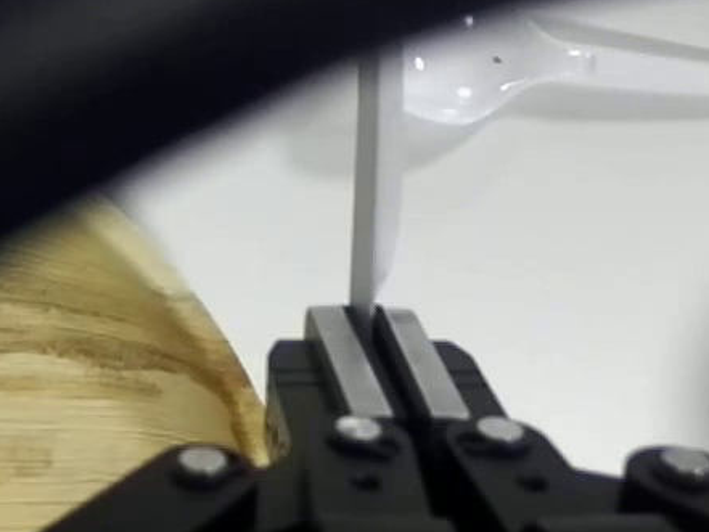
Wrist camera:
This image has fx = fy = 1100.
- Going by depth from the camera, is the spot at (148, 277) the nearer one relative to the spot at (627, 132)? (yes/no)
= yes
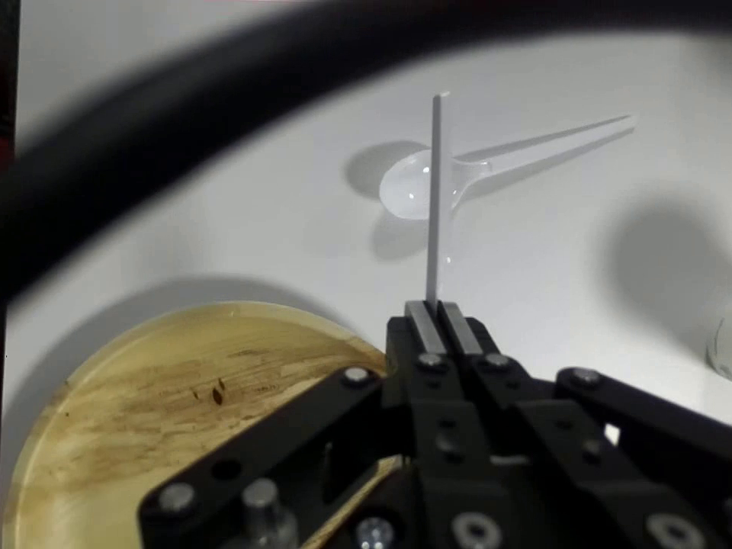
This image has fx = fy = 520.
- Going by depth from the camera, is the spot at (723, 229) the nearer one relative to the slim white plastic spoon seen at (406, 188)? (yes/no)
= no
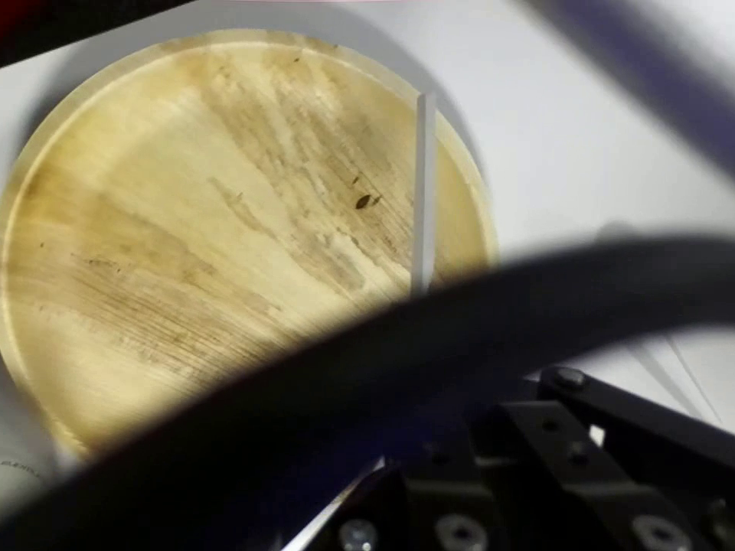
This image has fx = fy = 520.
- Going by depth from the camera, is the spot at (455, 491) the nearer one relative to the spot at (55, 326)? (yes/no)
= yes
